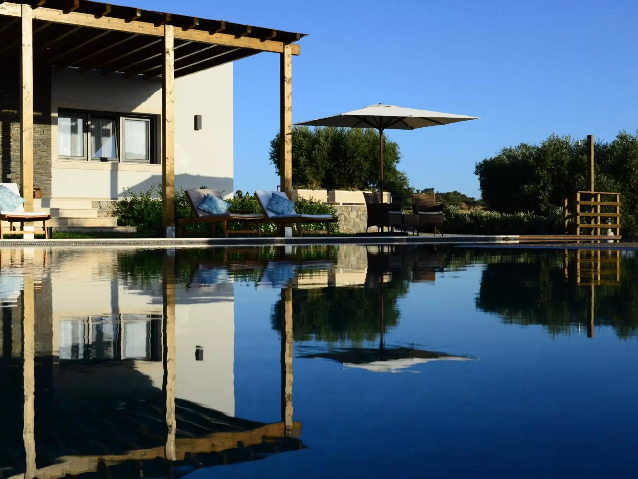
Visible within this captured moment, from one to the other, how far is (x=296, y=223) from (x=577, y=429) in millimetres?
16367

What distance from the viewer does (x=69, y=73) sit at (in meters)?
20.7

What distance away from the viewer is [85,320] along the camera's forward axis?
13.3ft

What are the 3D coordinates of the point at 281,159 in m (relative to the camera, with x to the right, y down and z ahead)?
(-0.83, -1.79, 17.69)

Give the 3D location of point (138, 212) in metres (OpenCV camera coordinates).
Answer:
(-4.47, -0.66, 19.60)

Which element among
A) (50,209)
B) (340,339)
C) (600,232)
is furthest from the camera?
(600,232)

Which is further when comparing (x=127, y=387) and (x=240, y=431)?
(x=127, y=387)

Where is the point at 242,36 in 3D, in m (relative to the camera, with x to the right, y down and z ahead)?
(-1.64, -4.32, 16.89)

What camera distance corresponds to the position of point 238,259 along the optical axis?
10.0 metres

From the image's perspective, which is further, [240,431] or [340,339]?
[340,339]

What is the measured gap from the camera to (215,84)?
73.4ft

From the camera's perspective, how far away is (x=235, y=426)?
2019mm

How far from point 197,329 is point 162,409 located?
61.7 inches

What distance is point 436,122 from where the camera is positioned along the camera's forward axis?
66.3 feet

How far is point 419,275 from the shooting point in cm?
750

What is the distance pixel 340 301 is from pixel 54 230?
13.8 m

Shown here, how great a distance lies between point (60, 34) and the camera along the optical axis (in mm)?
16528

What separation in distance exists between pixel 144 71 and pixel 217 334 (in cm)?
1832

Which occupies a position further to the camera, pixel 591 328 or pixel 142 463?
pixel 591 328

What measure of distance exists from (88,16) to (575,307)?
42.4ft

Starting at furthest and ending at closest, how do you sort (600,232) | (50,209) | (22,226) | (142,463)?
(600,232), (50,209), (22,226), (142,463)

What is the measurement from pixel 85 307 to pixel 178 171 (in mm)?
17454

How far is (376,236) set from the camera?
17553 mm
